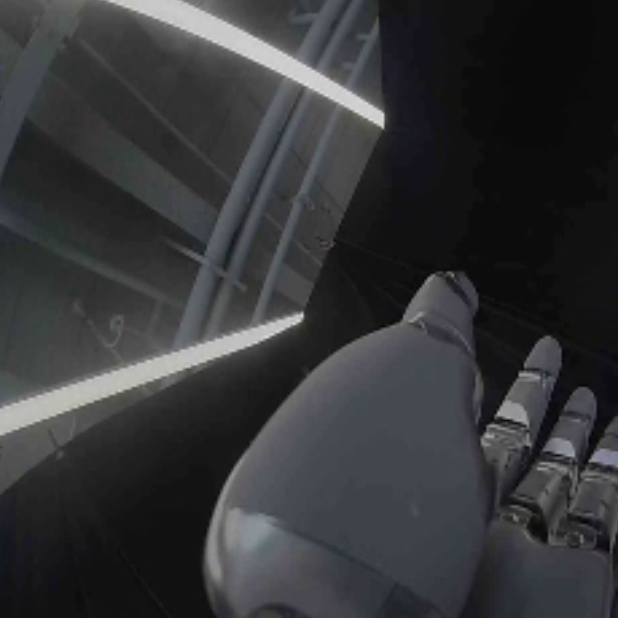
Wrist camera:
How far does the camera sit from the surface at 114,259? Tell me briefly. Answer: The distance between the lens and the surface at 114,259 is 2396 millimetres.
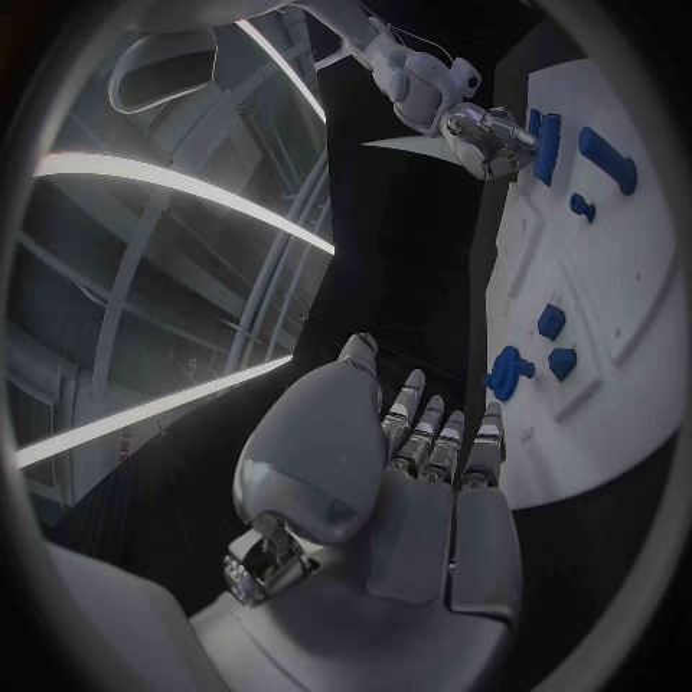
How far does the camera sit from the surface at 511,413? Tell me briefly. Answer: The distance between the lens and the surface at 511,413 is 160 millimetres.
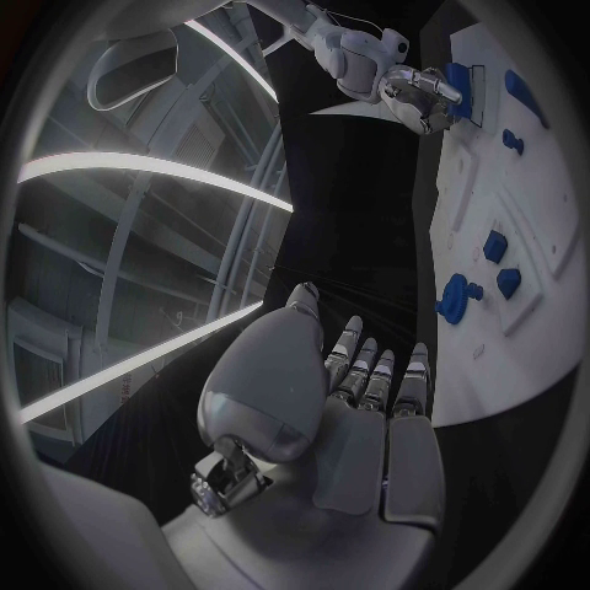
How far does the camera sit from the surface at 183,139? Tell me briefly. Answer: The distance between the lens and the surface at 183,139 is 1676 millimetres.
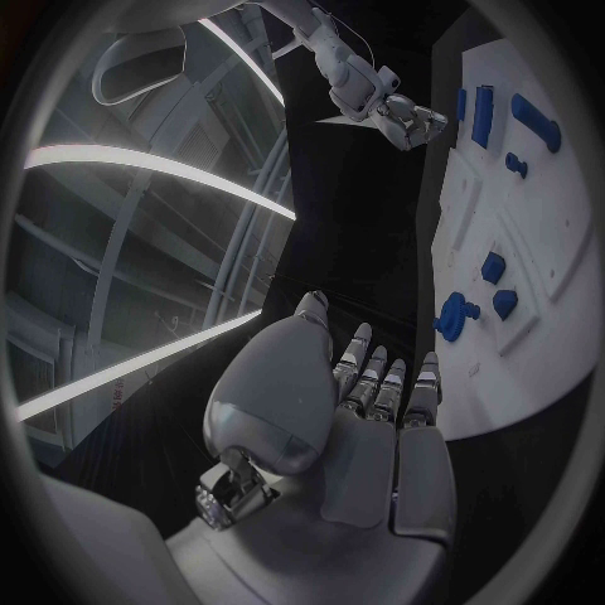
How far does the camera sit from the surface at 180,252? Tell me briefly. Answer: The distance between the lens and the surface at 180,252 is 1907 millimetres.
